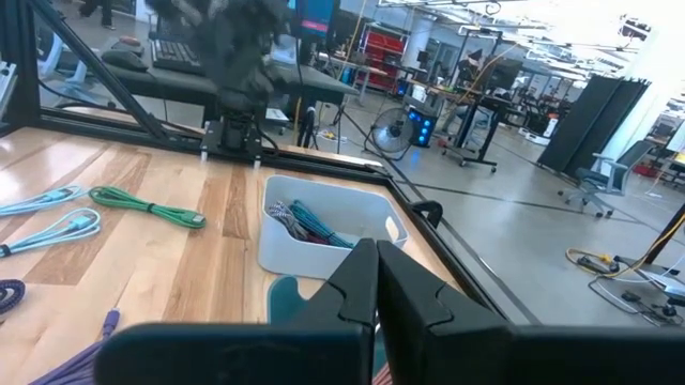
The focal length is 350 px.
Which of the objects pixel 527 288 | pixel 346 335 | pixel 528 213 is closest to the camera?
pixel 346 335

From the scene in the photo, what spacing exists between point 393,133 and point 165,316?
155.04 inches

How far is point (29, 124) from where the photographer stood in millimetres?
613

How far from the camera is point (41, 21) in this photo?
0.597 m

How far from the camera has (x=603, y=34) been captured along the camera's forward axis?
4.587 m

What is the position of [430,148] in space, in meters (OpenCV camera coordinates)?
(1.237, -0.659, 4.983)

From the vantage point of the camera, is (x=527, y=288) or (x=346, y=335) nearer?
(x=346, y=335)

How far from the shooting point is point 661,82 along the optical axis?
14.258 ft

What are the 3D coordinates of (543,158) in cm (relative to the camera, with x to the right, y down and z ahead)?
(297.0, -52.8, 517.0)

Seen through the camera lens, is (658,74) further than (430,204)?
Yes

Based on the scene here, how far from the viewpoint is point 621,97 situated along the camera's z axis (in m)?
4.464

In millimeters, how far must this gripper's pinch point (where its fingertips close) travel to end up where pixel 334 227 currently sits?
459

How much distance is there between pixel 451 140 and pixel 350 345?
16.749ft

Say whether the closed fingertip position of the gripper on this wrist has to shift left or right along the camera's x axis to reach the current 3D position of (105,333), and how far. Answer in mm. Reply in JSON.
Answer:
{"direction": "left", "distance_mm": 223}

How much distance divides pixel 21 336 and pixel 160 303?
10.4 cm

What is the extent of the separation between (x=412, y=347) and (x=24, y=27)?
2.545 feet

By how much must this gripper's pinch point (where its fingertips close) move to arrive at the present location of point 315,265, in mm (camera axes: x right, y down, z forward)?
(-48, 73, 334)

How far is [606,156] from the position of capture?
4459 millimetres

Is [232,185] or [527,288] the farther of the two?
[527,288]

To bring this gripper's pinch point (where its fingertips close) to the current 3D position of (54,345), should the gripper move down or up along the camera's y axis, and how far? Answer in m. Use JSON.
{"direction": "down", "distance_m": 0.107}

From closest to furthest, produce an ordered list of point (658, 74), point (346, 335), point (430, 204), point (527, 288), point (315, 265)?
point (346, 335), point (315, 265), point (430, 204), point (527, 288), point (658, 74)

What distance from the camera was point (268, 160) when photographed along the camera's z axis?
2.470ft

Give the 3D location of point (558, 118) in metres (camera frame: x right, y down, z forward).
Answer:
(3.098, -1.101, 5.007)

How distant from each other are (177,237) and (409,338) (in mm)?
450

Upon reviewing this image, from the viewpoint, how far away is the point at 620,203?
4.619 meters

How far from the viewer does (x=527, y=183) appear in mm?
4648

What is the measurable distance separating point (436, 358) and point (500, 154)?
584.1 centimetres
